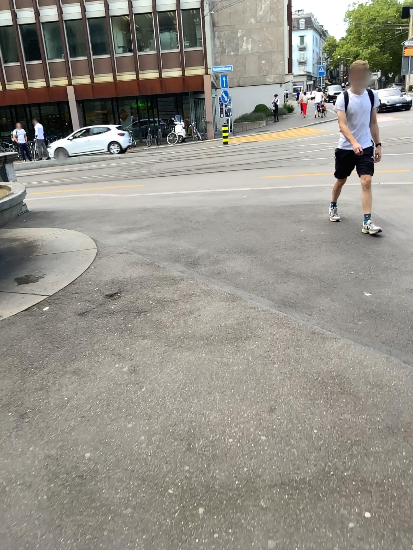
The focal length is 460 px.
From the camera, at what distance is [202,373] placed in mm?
2775

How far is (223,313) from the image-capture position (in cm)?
358

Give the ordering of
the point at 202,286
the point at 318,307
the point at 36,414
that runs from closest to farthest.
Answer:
the point at 36,414
the point at 318,307
the point at 202,286

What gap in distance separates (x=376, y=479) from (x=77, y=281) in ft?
11.0

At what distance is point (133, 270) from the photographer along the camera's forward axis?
15.4ft

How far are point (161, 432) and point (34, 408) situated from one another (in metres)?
0.78

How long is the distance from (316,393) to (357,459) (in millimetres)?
508

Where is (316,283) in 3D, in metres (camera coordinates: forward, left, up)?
(4.01, -0.97, -0.13)

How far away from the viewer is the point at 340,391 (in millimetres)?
2502

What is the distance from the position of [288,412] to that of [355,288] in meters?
1.79

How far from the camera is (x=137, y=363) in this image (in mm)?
2947

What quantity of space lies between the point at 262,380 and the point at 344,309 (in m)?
1.14

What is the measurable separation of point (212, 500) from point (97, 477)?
1.76 ft

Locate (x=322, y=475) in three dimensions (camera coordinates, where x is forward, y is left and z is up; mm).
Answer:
(1953, -500, -880)

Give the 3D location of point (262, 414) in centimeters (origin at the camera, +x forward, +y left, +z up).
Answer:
(236, -29, -75)

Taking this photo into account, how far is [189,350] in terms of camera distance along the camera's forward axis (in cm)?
306

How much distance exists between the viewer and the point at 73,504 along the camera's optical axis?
188cm

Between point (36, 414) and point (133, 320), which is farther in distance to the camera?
point (133, 320)

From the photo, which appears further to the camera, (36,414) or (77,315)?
(77,315)

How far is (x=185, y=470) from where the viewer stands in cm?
202

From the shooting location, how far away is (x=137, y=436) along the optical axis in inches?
89.1

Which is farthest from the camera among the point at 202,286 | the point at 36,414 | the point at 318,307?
the point at 202,286
